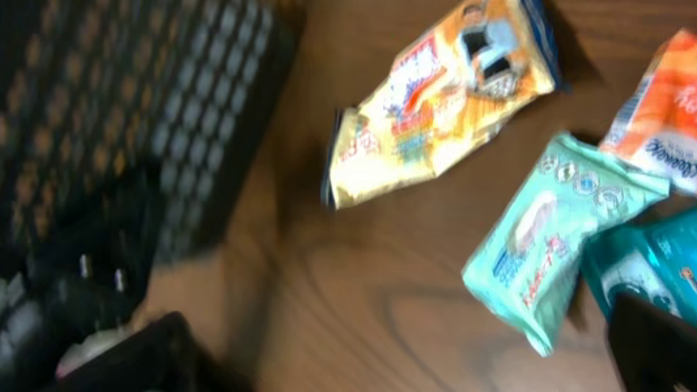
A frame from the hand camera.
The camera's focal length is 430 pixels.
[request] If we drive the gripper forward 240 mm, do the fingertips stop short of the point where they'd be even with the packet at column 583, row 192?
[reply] No
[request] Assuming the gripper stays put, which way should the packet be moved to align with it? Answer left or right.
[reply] Left
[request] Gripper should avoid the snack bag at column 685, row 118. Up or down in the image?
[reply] Down
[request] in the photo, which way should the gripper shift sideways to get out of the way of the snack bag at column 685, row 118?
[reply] Left
